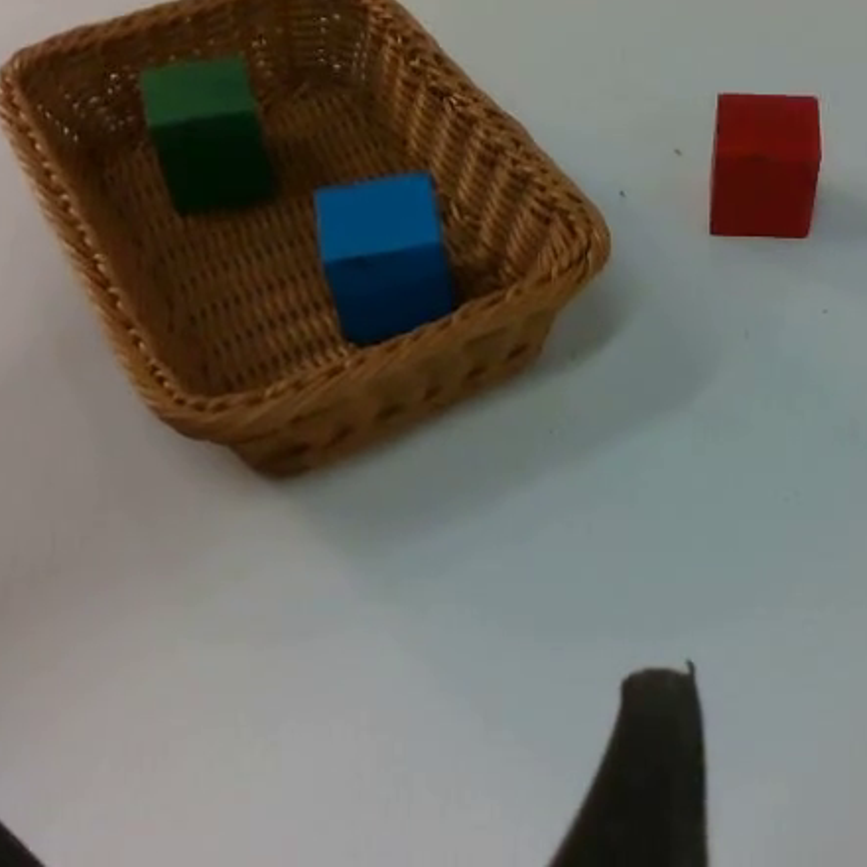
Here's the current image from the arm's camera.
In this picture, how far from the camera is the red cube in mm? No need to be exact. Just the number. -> 556
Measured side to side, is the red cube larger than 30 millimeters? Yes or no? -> Yes.
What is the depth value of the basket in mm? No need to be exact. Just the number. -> 508
